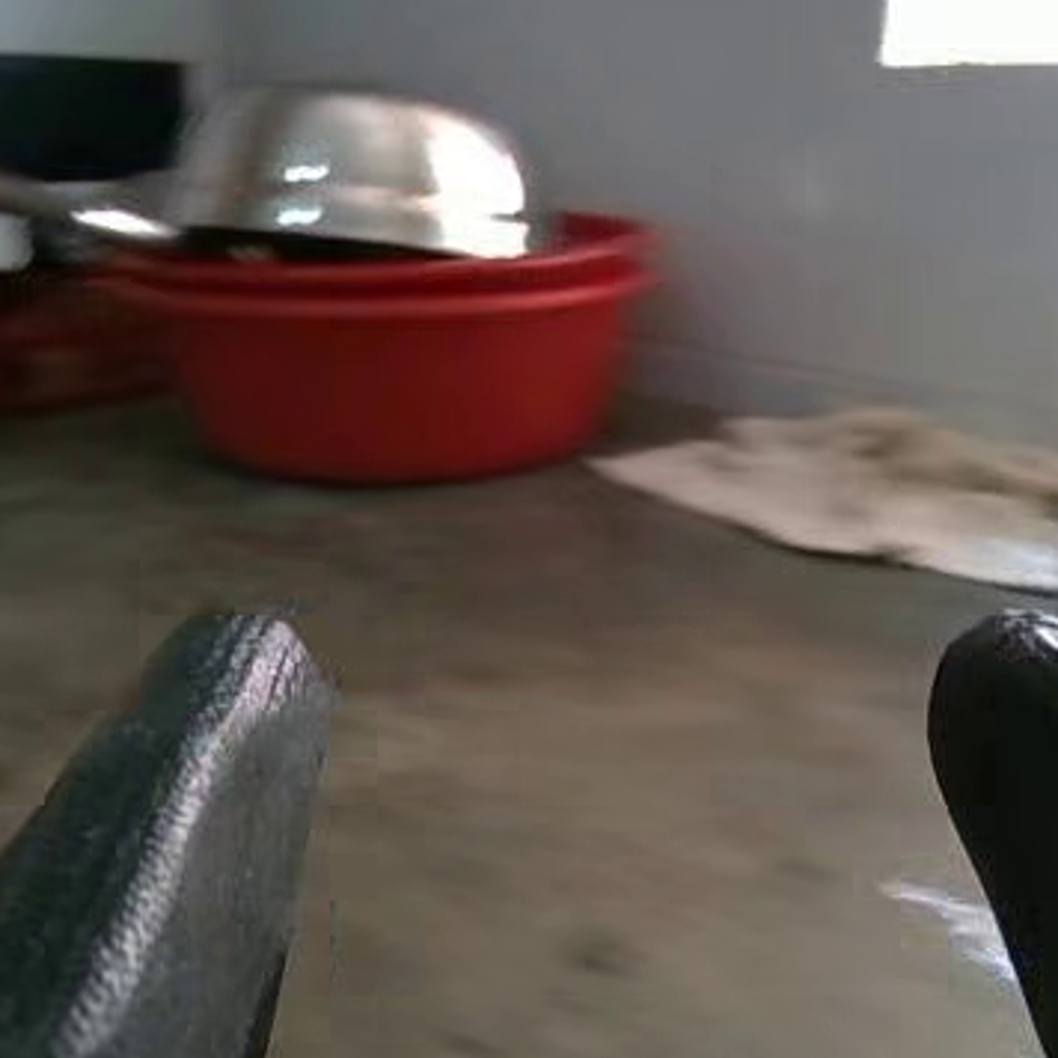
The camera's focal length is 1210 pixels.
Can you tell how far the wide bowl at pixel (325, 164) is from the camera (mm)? The depth is 566 mm.
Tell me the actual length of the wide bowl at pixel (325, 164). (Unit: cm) I make the wide bowl at pixel (325, 164) about 17.1 cm.
